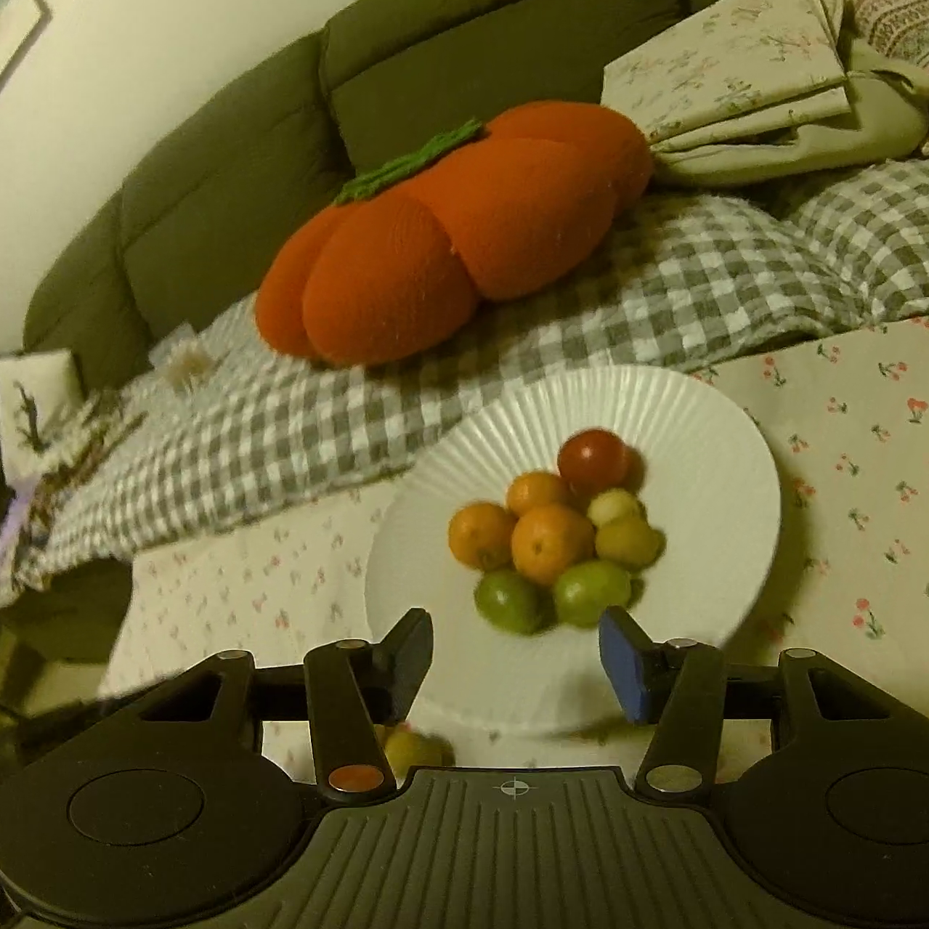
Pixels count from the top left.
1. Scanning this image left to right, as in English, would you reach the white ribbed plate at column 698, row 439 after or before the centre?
after
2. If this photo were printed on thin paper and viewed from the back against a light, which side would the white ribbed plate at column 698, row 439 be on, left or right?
left
